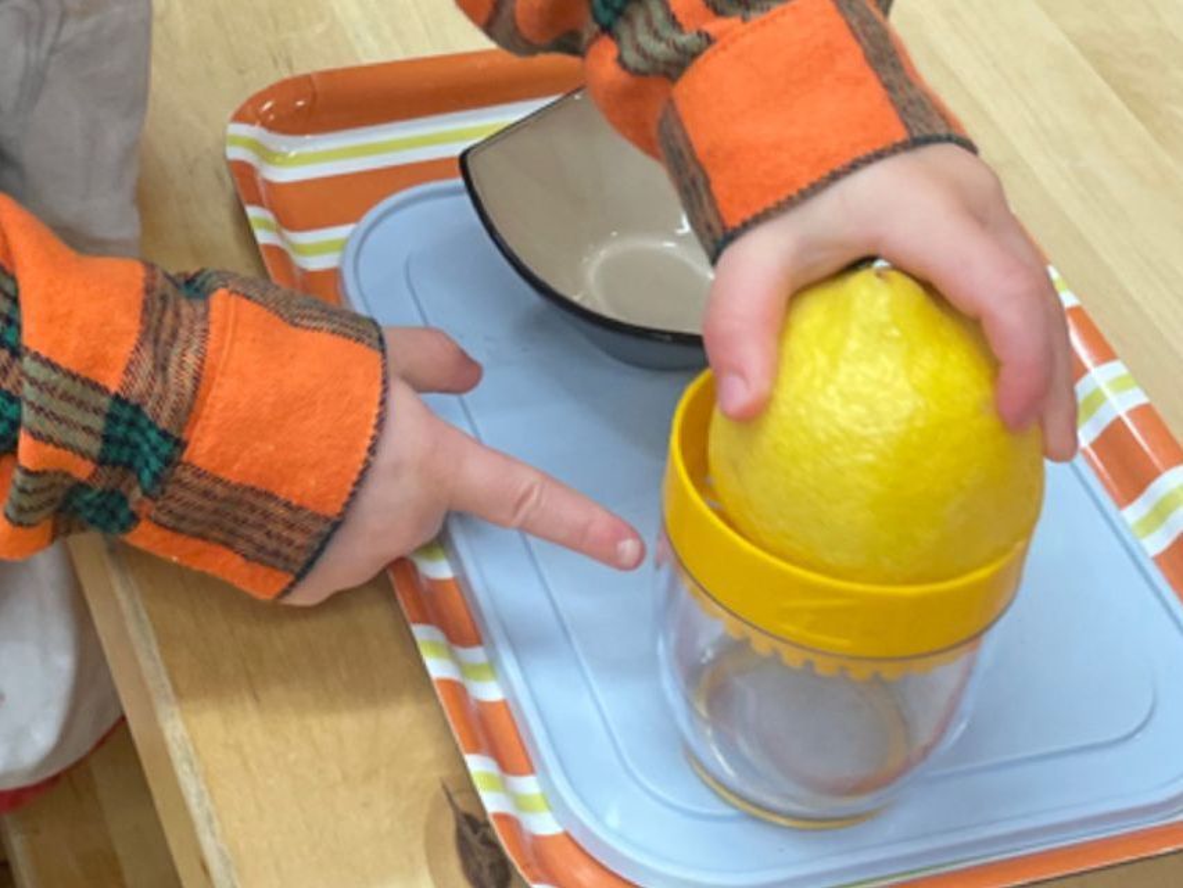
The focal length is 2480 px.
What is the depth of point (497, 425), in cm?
61.5
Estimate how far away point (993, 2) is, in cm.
76.3
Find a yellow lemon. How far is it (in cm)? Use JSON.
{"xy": [878, 440], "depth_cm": 47.6}
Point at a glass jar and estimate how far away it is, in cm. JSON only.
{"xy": [807, 655], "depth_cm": 50.9}
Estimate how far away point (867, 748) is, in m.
0.56
